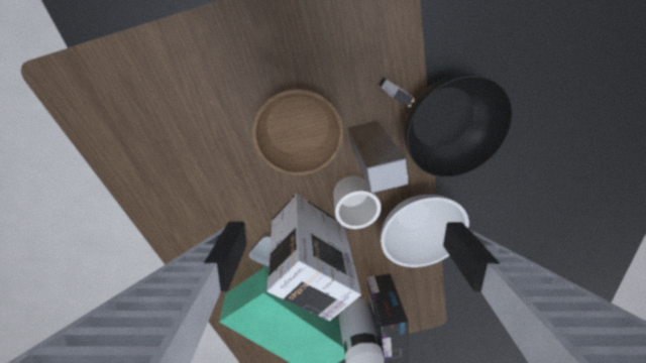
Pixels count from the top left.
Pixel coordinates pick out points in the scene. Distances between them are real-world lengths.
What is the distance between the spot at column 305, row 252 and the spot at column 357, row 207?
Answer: 13.1 centimetres
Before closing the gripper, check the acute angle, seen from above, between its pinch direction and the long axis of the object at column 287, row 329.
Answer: 51 degrees
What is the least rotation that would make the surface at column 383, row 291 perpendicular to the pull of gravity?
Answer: 90 degrees
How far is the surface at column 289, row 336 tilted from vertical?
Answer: 90 degrees
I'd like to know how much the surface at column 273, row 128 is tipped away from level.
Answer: 1 degree
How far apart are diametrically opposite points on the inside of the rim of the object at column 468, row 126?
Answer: 11.9 centimetres
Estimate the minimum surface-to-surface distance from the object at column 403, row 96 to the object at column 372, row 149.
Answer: 3.6 centimetres
